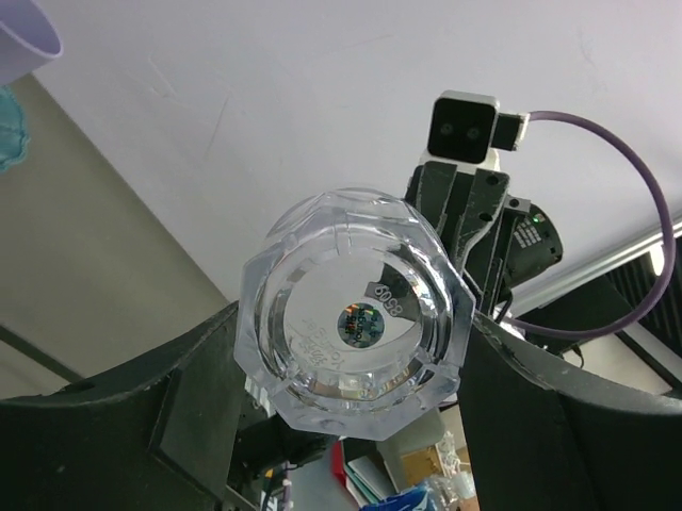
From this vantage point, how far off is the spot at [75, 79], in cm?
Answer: 60.0
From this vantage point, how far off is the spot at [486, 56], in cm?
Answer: 64.9
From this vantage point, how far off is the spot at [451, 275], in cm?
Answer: 11.5
